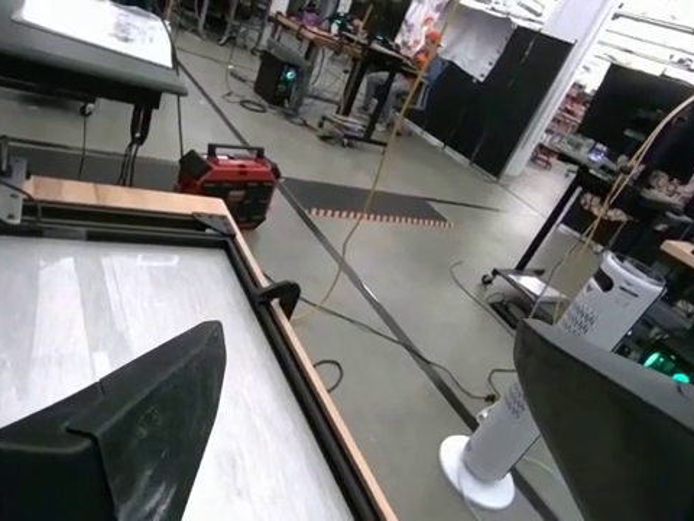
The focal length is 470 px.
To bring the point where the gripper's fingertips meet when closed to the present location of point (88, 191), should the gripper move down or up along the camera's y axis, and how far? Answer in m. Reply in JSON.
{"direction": "up", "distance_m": 0.122}

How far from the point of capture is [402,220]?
340.4 cm

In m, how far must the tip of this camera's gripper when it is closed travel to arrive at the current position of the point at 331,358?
1.838

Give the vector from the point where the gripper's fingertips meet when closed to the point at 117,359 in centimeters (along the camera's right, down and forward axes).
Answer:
(-24.0, 8.2, 36.0)

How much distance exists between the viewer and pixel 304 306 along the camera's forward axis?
210.9 cm

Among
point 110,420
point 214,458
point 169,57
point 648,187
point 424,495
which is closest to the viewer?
point 110,420

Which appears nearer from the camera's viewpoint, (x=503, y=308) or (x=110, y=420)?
(x=110, y=420)

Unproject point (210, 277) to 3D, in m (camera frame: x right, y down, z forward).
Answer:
(-0.190, 0.023, 0.647)

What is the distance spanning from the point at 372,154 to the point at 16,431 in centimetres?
451.3

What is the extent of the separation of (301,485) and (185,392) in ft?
1.301

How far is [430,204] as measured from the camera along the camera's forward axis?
3947 millimetres

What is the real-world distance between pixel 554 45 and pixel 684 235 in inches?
114.92

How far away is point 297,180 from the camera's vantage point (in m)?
3.244

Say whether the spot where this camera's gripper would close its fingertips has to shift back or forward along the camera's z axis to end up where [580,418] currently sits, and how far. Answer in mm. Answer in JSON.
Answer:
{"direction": "back", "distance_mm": 24}

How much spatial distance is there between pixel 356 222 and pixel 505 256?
130.1cm

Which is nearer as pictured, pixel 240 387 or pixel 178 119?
pixel 240 387

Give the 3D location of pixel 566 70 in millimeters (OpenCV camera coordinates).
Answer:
(2153, -1874, 4753)

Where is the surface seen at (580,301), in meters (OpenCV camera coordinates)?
(0.644, 0.114, 1.331)

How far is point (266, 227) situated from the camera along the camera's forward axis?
2549 mm

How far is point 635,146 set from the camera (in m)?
2.519

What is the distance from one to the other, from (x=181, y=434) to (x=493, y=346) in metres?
2.572

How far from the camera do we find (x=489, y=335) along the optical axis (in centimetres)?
257.3

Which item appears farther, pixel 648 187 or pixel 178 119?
pixel 178 119

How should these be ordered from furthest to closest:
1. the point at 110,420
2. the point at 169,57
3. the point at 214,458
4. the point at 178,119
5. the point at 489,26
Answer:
the point at 489,26 → the point at 178,119 → the point at 169,57 → the point at 214,458 → the point at 110,420

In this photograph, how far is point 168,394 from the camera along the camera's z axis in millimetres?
77

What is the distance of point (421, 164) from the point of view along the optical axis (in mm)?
4856

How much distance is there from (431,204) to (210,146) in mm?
2285
